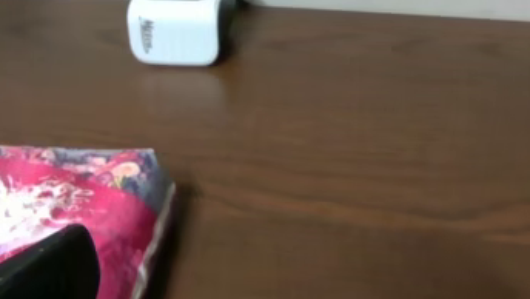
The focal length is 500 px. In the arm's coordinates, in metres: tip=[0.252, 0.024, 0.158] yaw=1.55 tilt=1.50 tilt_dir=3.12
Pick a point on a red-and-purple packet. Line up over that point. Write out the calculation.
Red-and-purple packet: pixel (8, 193)
Where the gripper would land: below the image
Error right in the image ~ -0.170 m
Error up in the image ~ 0.129 m
Image right, in the arm's axes = (cos(yaw), sin(yaw)) = (cos(1.55), sin(1.55)) = (0.021, 1.000)
Image up, in the arm's axes = (-sin(yaw), cos(yaw)) = (-1.000, 0.021)
Move = error right * image right + error up * image up = -0.170 * (0.021, 1.000) + 0.129 * (-1.000, 0.021) = (-0.133, -0.167) m
Goal = tip + move = (0.252, 0.024) + (-0.133, -0.167) = (0.119, -0.143) m
Length of the move = sqrt((-0.133)**2 + (-0.167)**2) = 0.213 m
Lined up before the move (within 0.02 m)? 0.213 >= 0.02, so no
